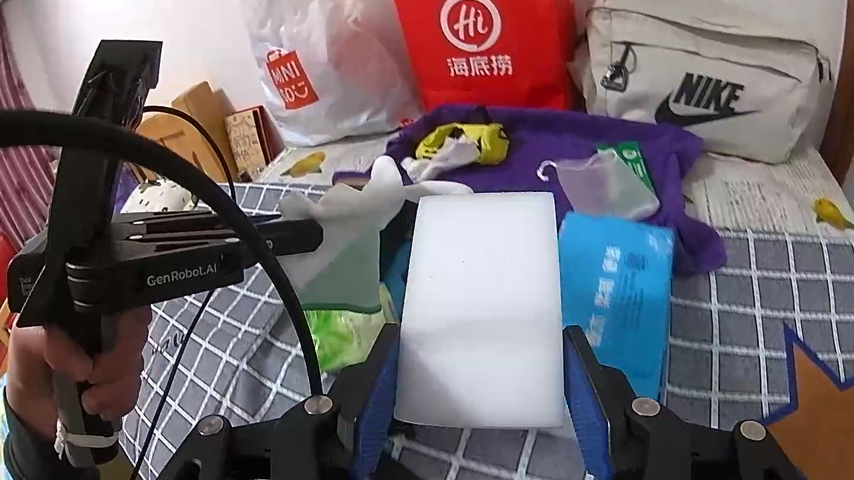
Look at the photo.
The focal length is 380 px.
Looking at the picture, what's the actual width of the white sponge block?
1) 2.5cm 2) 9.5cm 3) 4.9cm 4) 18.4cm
3
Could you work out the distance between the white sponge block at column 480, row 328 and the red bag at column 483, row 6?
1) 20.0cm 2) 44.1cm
2
